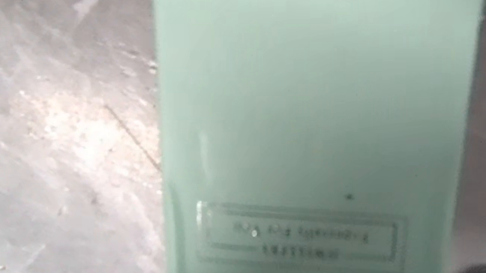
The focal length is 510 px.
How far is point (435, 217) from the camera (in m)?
0.080
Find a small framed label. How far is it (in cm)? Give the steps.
Pixel: (344, 241)
Edge pixels: (198, 231), (404, 246)
Apparent span = sqrt((404 - 198)**2 + (246 - 231)**2) = 207 px
Actual span ~ 3.3 cm
Distance = focal length * actual span / apparent span = 510 * 3.3 / 207 = 8.1 cm
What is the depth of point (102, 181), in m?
0.130
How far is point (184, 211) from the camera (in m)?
0.082
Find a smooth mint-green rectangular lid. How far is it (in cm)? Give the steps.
Pixel: (334, 151)
Edge pixels: (164, 184), (453, 210)
Apparent span = sqrt((453 - 164)**2 + (210 - 184)**2) = 290 px
Actual span ~ 4.6 cm
Distance = focal length * actual span / apparent span = 510 * 4.6 / 290 = 8.1 cm
